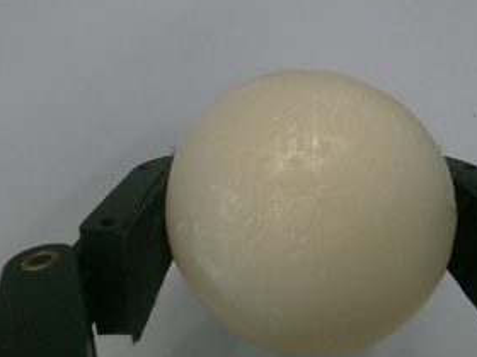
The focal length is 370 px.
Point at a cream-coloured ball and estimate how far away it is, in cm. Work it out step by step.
Location: (310, 201)
Endpoints: (209, 110), (412, 314)
Span in pixels = √((412 - 209)² + (314 - 110)²) = 288 px
Physical span ≈ 5.9 cm
Distance from the camera = focal length · physical span / span in pixels = 370 · 5.9 / 288 = 7.6 cm
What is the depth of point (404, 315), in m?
0.070
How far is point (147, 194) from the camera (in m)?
0.079
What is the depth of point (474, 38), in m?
0.186
